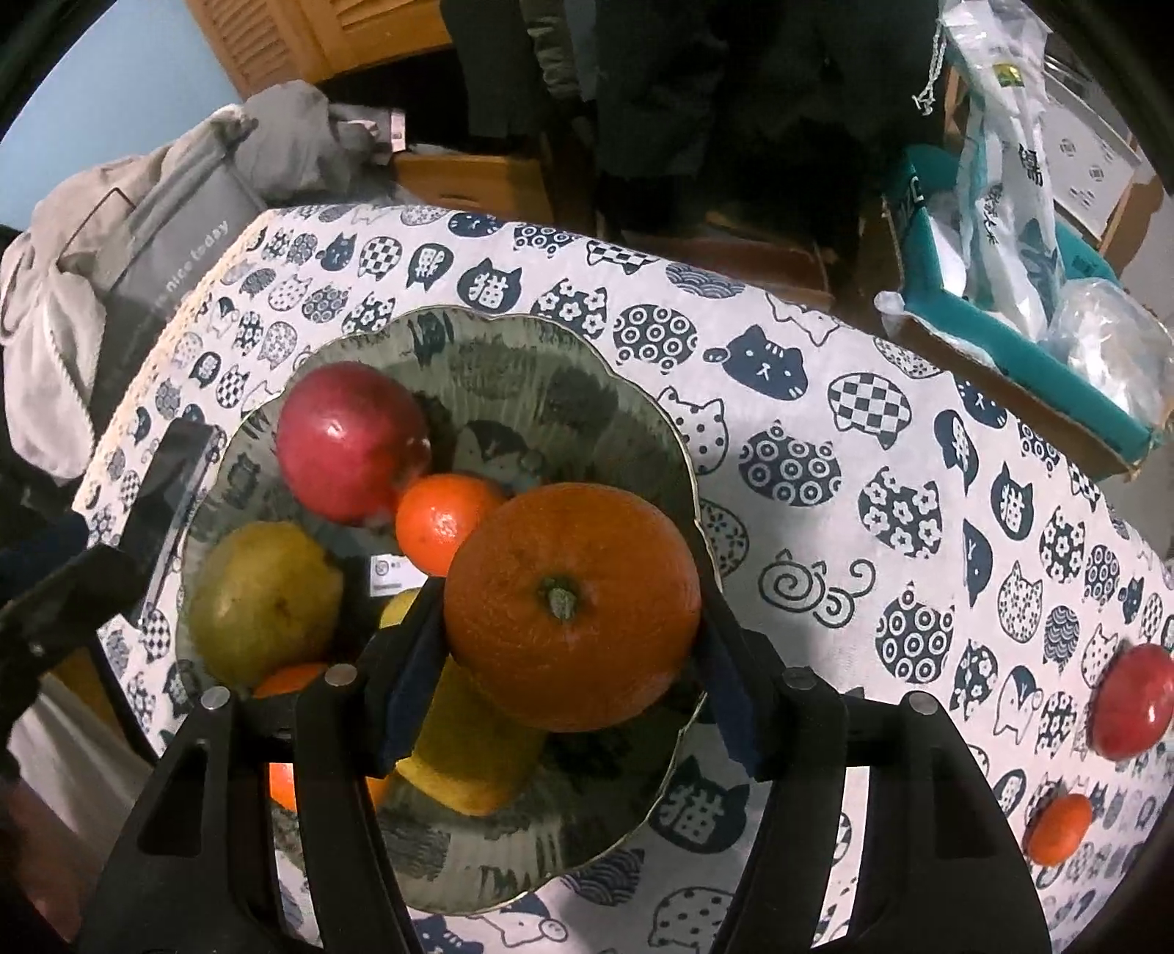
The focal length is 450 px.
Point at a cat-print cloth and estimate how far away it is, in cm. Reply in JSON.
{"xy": [899, 531], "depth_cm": 13.8}
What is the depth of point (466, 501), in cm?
16.2
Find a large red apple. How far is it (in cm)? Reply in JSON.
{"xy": [352, 432], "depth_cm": 15.5}
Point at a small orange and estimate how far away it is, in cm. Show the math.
Location: (442, 508)
Endpoints: (407, 556), (472, 475)
Size in the image = sqrt((472 - 407)**2 + (556 - 475)**2) = 104 px
Actual size ~ 4.0 cm
Depth = focal length * actual size / size in the image = 450 * 4.0 / 104 = 17.3 cm
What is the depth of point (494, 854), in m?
0.14
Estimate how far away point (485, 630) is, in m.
0.09
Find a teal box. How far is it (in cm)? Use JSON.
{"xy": [935, 310], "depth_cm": 23.0}
